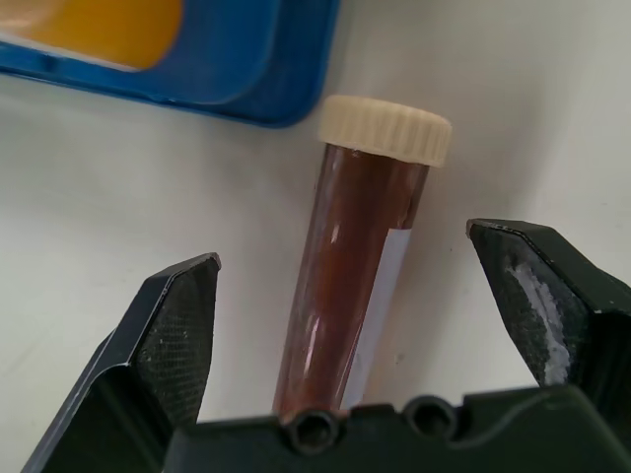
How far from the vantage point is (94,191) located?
0.496ft

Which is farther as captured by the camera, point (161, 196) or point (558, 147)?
point (161, 196)

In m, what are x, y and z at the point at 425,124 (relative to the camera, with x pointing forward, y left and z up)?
(0.094, -0.028, 0.027)

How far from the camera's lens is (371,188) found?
10.1 centimetres

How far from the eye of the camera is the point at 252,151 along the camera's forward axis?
0.133 meters

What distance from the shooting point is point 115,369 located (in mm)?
60

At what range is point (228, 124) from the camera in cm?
13.3

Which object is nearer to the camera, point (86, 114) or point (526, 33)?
point (526, 33)

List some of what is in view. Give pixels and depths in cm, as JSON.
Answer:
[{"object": "brown tube", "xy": [349, 285], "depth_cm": 10.9}]

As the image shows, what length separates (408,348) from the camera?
12.9 centimetres

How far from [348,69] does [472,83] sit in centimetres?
3.7

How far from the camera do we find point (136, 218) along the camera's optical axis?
0.149 metres

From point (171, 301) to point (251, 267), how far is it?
6.5 centimetres

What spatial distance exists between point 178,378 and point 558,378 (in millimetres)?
69

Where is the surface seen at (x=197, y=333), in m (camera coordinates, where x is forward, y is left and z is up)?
(0.086, 0.025, -0.022)

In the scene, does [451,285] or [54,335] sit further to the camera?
[54,335]

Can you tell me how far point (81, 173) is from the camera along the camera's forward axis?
15.1 centimetres

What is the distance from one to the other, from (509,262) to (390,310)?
5.1 centimetres
